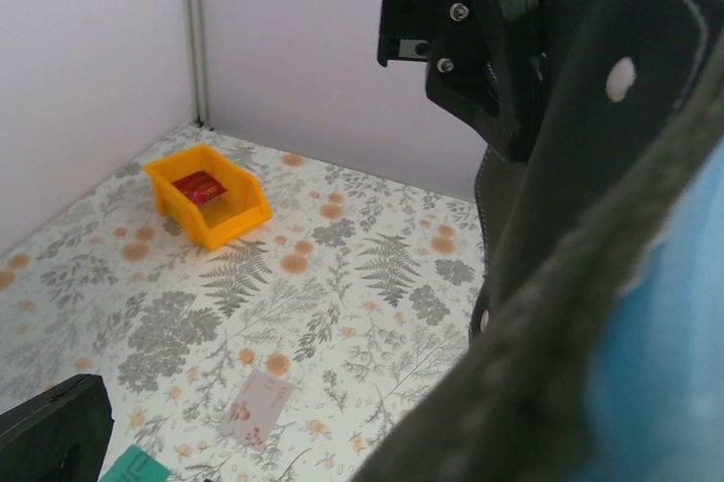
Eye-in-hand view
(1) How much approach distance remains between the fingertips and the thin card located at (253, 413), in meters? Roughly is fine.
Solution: 0.29 meters.
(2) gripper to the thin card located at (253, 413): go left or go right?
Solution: Left.
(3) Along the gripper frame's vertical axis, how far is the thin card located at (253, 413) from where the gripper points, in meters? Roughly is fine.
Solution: Down 0.31 meters.
